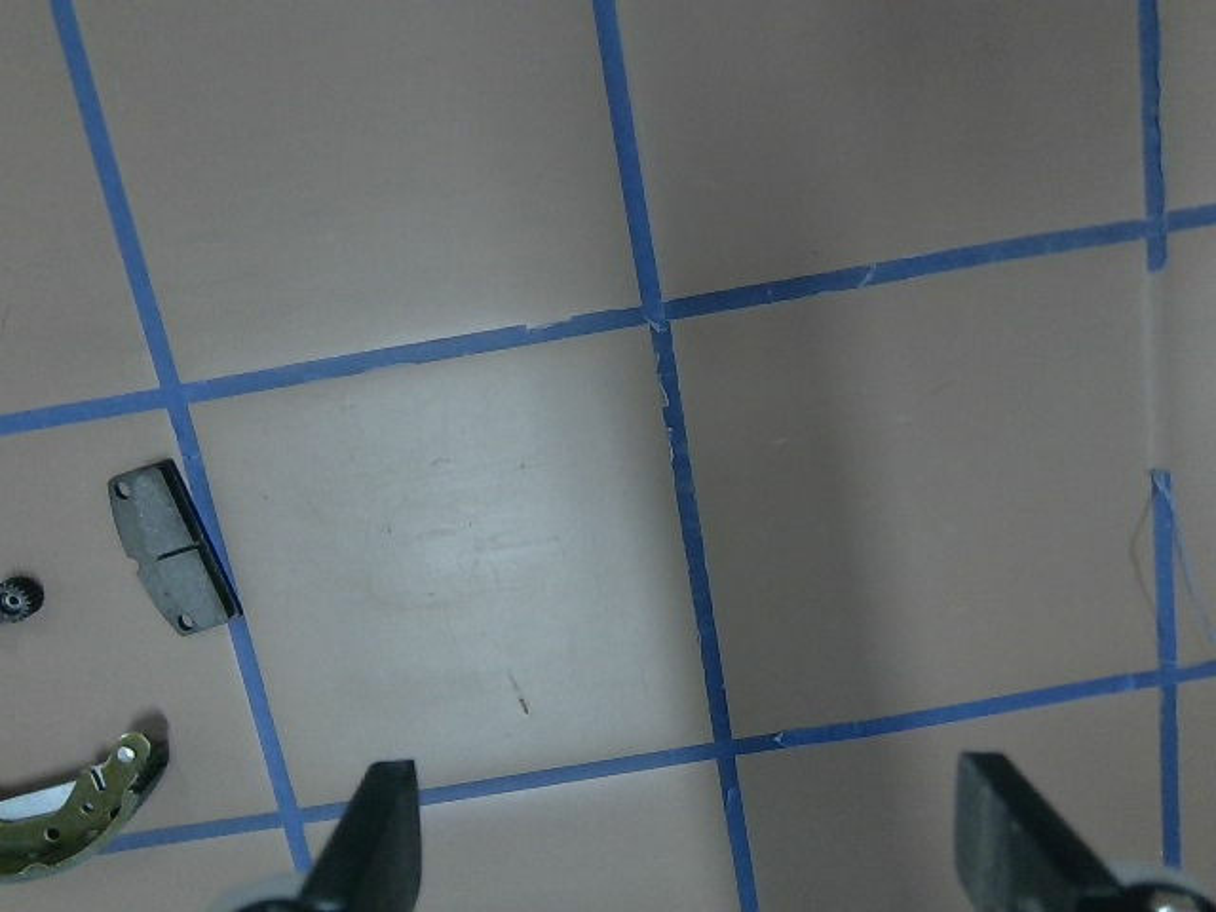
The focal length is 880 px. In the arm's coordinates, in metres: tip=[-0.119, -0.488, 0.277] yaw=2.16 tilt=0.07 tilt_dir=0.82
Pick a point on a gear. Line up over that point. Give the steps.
Gear: at (19, 589)
Where the gripper would land: (631, 468)
Offset right in the image ≈ -0.312 m
Offset up in the image ≈ -0.053 m
Image right, in the arm's axes = (cos(yaw), sin(yaw)) = (cos(2.16), sin(2.16)) = (-0.556, 0.831)
Image up, in the arm's axes = (-sin(yaw), cos(yaw)) = (-0.831, -0.556)
Move = offset right · image right + offset up · image up = -0.312 · (-0.556, 0.831) + (-0.053) · (-0.831, -0.556) = (0.218, -0.230) m
Goal = tip + move = (-0.119, -0.488) + (0.218, -0.230) = (0.099, -0.718) m
Length of the move = √(0.218² + (-0.230)²) = 0.317 m
Lined up before the move (within 0.02 m)? 0.317 ≥ 0.02, so no
